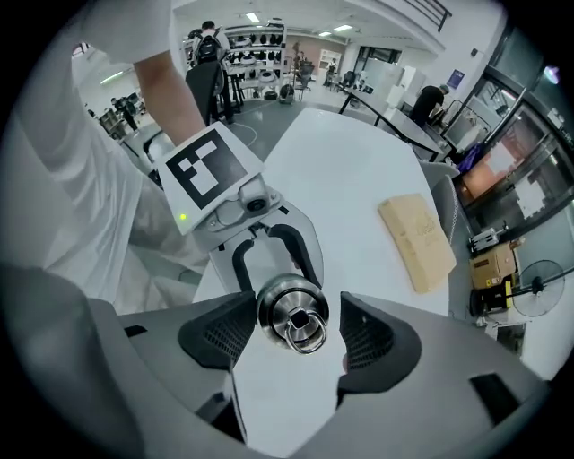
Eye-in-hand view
> Is the white table at (351,170) located more distant from the camera compared to the tan book-like block at (418,239)?
Yes.
> I need to know if the lid at (293,312) is closer than 1in to the camera.
No.
> How far into the scene is the surface at (357,298), counting from the camera, in inches? Roughly is fine. Just the number.
3
> How far into the scene is the surface at (335,270), counting from the camera, in inches? Roughly is fine. Just the number.
9
> How far does the surface at (315,103) lie from the point of view of this shot, in inches? Roughly is fine. Just the number.
91
